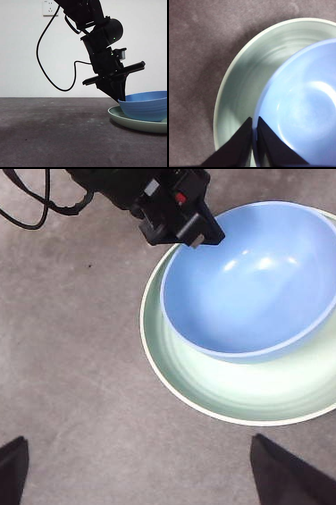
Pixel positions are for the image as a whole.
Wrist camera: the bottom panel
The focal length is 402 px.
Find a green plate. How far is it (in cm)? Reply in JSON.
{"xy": [276, 394], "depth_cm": 31.8}
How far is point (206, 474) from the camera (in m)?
0.316
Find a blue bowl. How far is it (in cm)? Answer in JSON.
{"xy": [254, 277], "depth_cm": 35.7}
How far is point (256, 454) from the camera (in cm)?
11.6
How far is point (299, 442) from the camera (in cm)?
30.5
